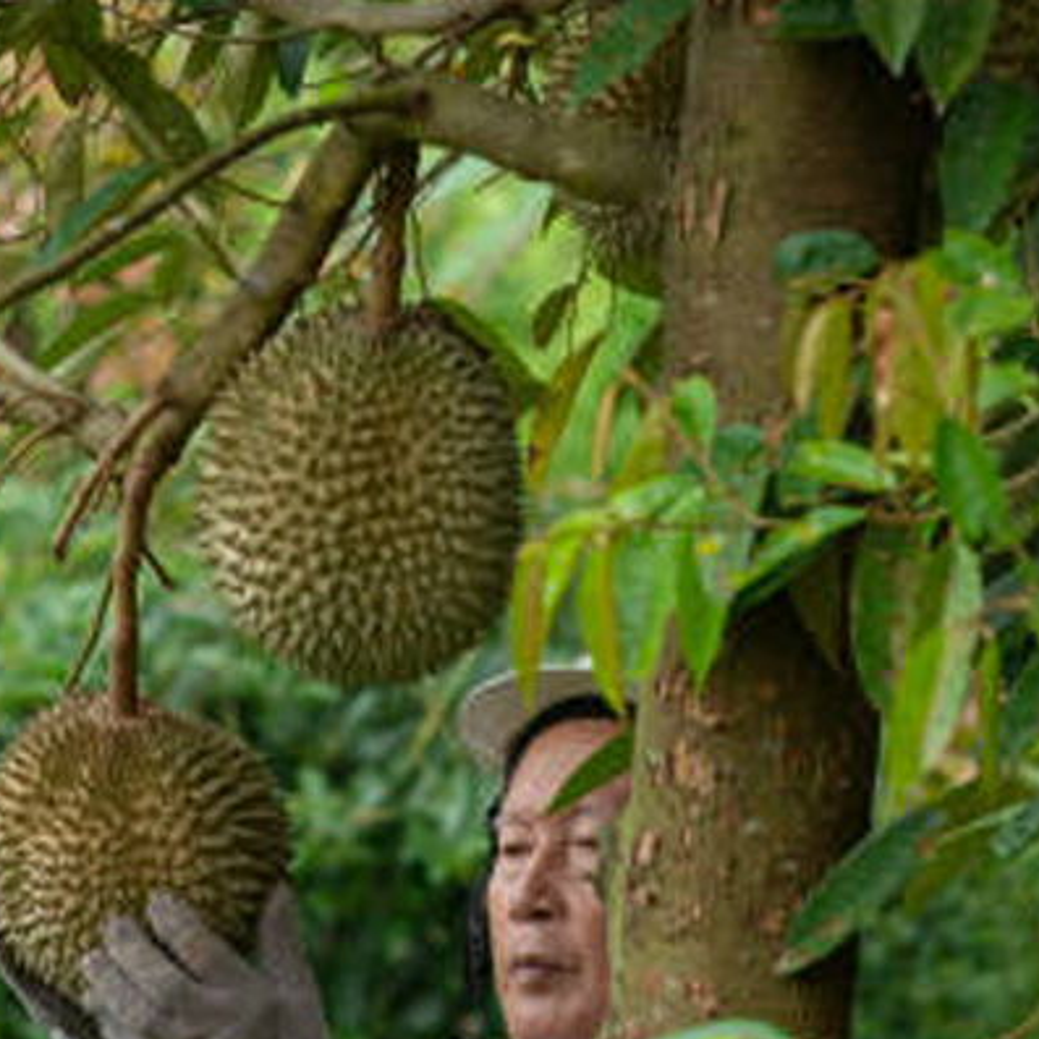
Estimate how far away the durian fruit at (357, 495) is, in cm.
358.3
